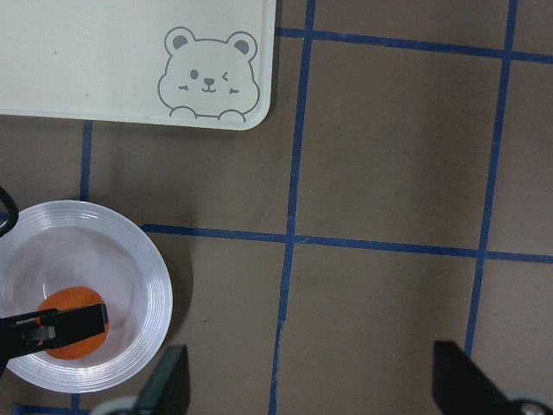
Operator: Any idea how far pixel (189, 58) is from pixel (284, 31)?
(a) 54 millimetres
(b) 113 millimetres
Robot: b
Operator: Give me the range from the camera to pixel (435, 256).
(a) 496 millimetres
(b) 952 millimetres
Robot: a
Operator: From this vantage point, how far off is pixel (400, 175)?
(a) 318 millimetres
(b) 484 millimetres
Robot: b
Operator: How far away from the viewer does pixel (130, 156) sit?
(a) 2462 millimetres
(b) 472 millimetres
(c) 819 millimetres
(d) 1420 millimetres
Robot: b
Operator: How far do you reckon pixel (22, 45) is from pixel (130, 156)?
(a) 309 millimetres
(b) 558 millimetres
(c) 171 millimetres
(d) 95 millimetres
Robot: c
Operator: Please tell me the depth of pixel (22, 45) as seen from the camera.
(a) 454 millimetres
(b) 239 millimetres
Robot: a
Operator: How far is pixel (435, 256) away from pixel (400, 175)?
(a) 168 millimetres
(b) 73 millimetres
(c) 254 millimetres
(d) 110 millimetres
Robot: d
